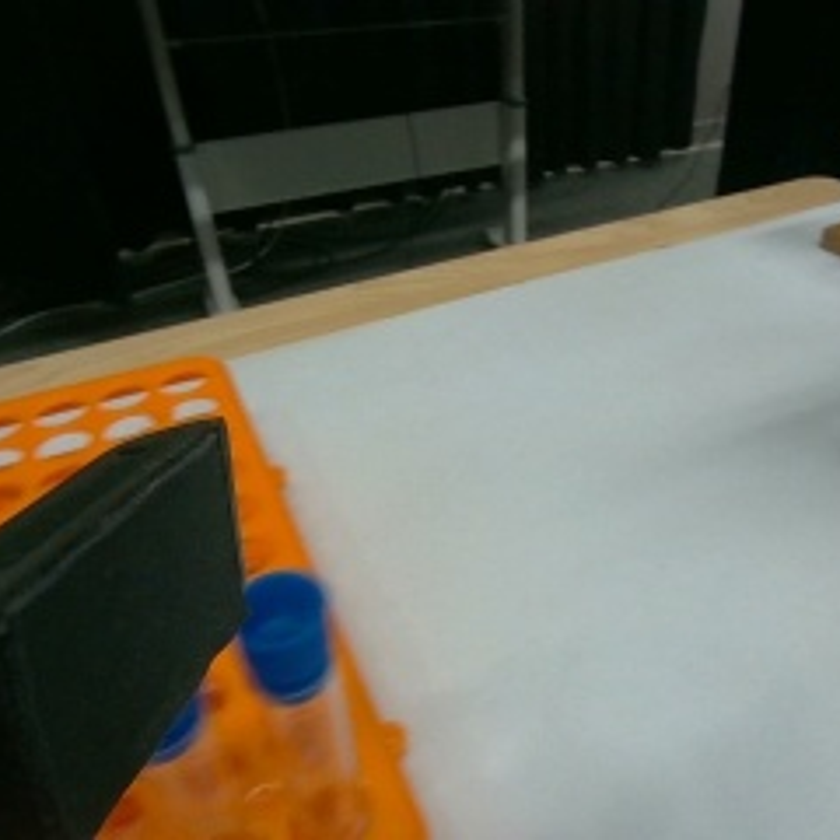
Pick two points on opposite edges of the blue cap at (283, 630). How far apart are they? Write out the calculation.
Physical size ~ 2.2 cm
Edges: (277, 572), (292, 700)
Size in pixels = sqrt((292 - 277)**2 + (700 - 572)**2) = 129 px
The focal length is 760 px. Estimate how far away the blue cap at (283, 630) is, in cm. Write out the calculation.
Depth = focal length * physical size / size in pixels = 760 * 2.2 / 129 = 13.0 cm
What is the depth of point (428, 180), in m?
2.31
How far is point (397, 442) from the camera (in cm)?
35.6
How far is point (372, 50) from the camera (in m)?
1.83
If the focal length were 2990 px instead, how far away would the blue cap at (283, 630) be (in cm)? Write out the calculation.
Depth = focal length * physical size / size in pixels = 2990 * 2.2 / 129 = 51.0 cm
